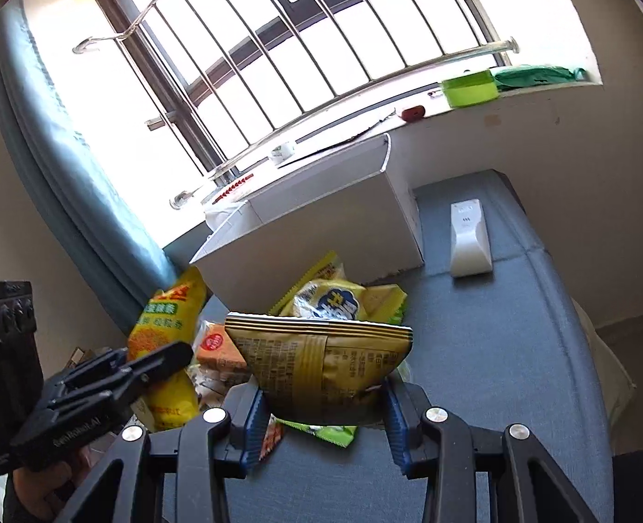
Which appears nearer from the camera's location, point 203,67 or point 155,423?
point 155,423

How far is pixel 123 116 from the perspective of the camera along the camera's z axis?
2.510ft

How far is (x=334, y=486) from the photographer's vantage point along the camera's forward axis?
15.8 centimetres

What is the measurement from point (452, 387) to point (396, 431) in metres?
0.141

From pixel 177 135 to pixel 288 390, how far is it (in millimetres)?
1159

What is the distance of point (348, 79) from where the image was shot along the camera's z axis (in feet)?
2.557

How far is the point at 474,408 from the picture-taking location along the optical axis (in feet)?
0.519

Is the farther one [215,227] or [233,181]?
[233,181]

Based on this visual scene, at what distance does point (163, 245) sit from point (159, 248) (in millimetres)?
39

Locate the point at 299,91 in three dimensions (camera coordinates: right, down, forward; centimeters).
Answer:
(-7.5, -57.8, 84.4)

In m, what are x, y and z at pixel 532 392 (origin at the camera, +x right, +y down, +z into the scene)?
(0.146, 0.086, 0.141)

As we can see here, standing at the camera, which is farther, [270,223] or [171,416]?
[270,223]

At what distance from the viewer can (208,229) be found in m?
0.695

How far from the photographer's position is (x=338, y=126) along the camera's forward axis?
884mm

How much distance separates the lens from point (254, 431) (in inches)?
2.82

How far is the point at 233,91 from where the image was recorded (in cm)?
89.4

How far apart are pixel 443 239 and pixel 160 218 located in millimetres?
888

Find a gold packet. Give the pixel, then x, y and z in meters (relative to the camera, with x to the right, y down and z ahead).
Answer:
(321, 362), at (0.000, 0.033, 0.090)
